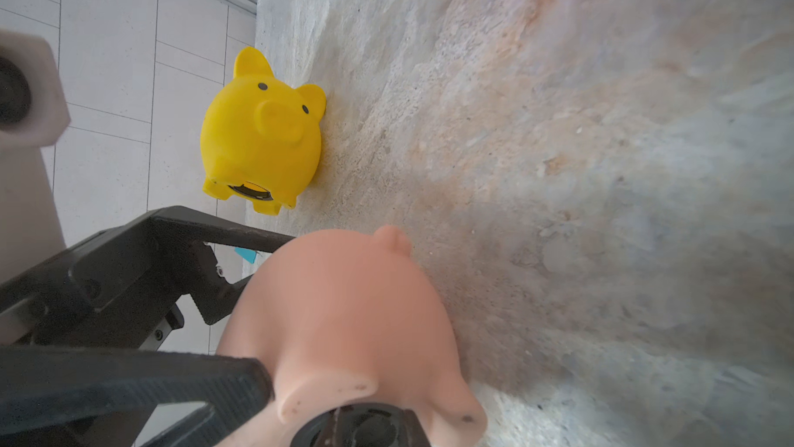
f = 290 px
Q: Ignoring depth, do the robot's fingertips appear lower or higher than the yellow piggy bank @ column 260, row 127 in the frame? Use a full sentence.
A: In the frame, the robot's fingertips appear lower than the yellow piggy bank @ column 260, row 127.
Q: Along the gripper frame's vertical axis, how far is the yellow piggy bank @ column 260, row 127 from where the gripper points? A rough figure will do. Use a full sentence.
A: For the arm to point straight at the yellow piggy bank @ column 260, row 127, its up/down shift in the gripper frame is 7 cm up.
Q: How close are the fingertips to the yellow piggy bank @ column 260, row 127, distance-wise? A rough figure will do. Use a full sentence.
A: Distance from the claw tips to the yellow piggy bank @ column 260, row 127 is estimated at 22 cm.
